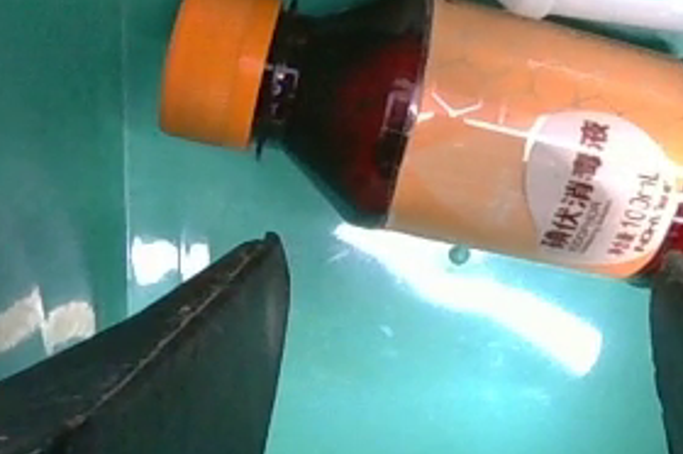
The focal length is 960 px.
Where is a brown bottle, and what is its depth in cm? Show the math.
Pixel: (493, 150)
Edges: (428, 237), (477, 3)
Apparent size = √((477 − 428)² + (237 − 3)²) = 239 px
Real size ≈ 4.4 cm
Depth = focal length × real size / apparent size = 960 × 4.4 / 239 = 17.7 cm
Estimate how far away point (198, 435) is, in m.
0.11
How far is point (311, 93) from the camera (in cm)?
16.7
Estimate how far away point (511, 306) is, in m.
0.21
